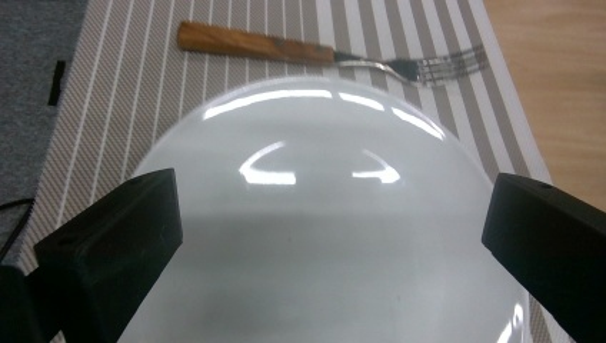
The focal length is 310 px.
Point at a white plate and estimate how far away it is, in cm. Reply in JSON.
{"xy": [335, 190], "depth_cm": 17.5}
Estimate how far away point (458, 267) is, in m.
0.168
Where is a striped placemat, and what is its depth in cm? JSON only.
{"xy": [139, 82], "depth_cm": 18.5}
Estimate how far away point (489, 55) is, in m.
0.244
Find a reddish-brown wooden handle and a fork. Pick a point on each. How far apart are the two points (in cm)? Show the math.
Reddish-brown wooden handle: pixel (200, 37), depth ≈ 18.7 cm
Fork: pixel (432, 72), depth ≈ 22.7 cm
Difference across the image ≈ 15.7 cm
Depth difference = 22.7 - 18.7 = 4.0 cm
Total distance = √(difference across the image² + depth difference²) = √(15.7² + 4.0²) = 16.2 cm
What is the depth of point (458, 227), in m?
0.175
